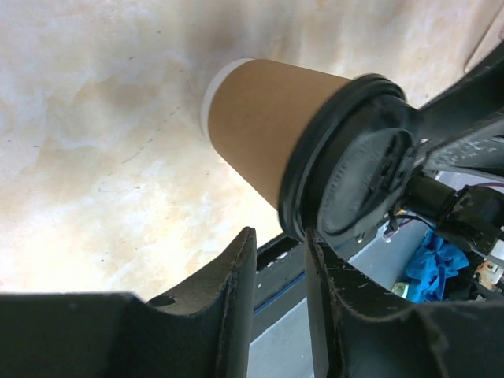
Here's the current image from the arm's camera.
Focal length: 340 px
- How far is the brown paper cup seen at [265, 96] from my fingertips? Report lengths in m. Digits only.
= 0.065
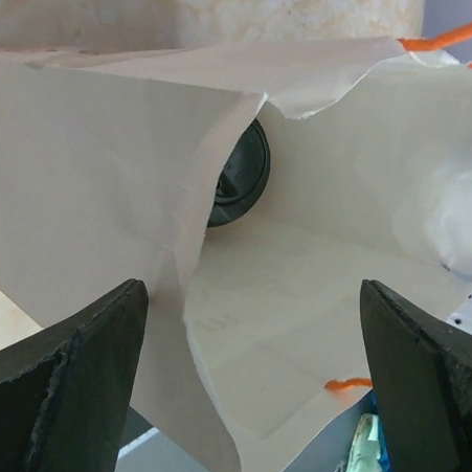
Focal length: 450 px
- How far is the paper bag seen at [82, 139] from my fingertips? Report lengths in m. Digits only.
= 0.078
